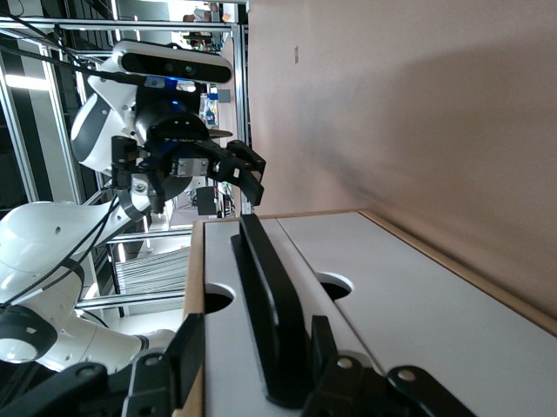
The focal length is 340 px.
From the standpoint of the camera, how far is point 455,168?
0.816 ft

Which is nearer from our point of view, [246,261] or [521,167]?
[521,167]

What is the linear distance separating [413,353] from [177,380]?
0.10 m

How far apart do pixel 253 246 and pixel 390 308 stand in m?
0.09

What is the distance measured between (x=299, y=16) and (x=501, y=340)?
1.999 ft

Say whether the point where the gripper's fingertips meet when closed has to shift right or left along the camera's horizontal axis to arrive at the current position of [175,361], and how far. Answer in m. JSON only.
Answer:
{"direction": "left", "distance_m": 0.027}

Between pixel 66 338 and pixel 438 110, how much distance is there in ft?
2.14

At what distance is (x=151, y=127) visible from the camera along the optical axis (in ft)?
1.13

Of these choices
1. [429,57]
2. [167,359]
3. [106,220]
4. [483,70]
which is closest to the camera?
[167,359]

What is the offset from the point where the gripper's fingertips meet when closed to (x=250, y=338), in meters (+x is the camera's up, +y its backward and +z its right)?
(-0.005, -0.004, -0.004)

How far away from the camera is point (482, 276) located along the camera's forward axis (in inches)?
9.01

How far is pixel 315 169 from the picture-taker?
1.921 feet

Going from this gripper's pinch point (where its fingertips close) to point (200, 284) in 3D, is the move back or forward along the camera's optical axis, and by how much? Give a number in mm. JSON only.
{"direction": "forward", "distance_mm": 55}

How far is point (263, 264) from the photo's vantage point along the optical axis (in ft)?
0.59

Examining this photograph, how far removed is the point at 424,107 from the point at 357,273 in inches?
6.09

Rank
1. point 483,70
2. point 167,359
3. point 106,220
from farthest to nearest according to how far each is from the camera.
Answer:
point 106,220 > point 483,70 > point 167,359

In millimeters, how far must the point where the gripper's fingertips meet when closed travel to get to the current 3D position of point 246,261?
87

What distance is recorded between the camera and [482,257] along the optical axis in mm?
229

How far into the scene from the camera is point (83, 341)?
0.60 m

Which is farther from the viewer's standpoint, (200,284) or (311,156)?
(311,156)

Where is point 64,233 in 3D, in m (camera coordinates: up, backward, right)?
(-0.033, -0.477, -0.308)

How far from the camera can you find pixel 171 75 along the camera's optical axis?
327mm

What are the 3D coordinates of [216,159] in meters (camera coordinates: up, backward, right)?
(0.057, -0.382, -0.073)

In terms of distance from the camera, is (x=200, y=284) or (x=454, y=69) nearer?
(x=200, y=284)

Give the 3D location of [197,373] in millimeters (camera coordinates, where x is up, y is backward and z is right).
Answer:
(-74, -150, -37)

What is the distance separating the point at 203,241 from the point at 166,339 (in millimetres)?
571

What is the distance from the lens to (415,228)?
12.07 inches
